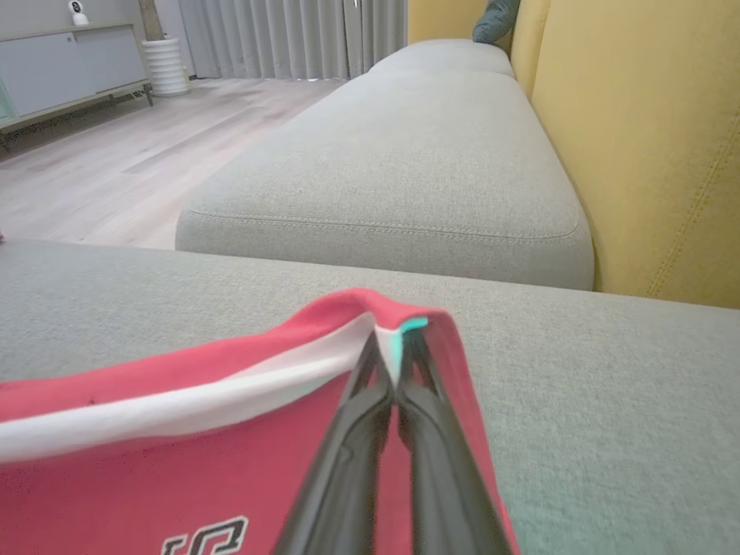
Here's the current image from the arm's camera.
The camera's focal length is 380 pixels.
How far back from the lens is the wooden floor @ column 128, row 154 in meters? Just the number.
1.89

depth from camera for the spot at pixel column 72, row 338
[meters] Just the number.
0.24

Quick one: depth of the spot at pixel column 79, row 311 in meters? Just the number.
0.27

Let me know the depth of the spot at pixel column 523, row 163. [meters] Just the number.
0.55

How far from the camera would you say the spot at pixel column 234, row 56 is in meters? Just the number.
3.57

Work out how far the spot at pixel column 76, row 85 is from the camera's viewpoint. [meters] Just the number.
2.24

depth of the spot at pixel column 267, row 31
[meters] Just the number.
3.41

